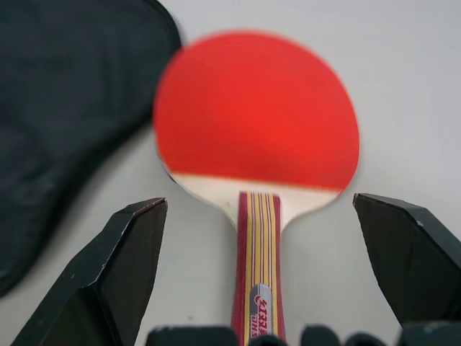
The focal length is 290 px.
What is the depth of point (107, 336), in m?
0.063
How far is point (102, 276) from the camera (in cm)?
6.0
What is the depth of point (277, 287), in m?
0.152
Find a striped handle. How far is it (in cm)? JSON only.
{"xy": [257, 273], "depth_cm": 15.5}
